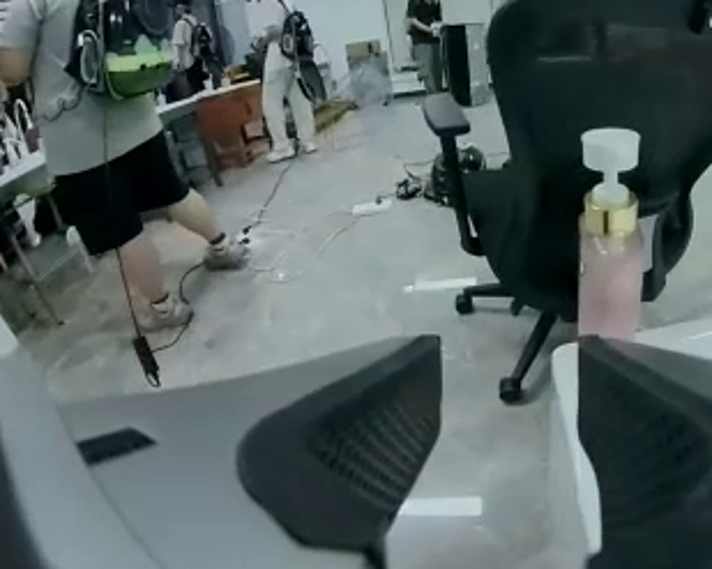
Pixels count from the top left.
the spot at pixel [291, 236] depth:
2027 mm
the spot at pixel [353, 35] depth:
4497 mm
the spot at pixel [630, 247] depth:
172 mm
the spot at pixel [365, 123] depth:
3919 mm
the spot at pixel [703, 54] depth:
190 mm
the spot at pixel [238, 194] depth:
2797 mm
